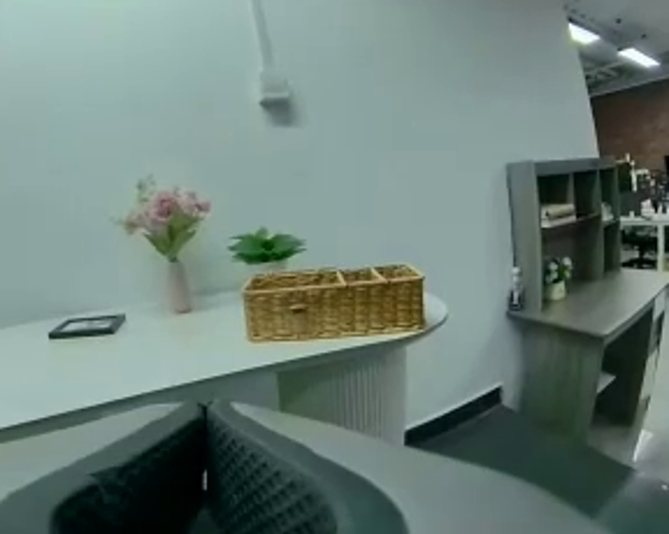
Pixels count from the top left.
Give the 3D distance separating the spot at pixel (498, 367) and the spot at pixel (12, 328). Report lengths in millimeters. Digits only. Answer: 1898
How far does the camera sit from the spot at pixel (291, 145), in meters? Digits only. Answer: 1.072
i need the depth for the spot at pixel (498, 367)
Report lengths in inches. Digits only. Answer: 65.3
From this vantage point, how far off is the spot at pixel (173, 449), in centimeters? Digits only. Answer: 9.0
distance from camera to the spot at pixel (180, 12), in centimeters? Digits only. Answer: 85.2
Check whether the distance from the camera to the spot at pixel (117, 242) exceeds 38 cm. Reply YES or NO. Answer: YES.
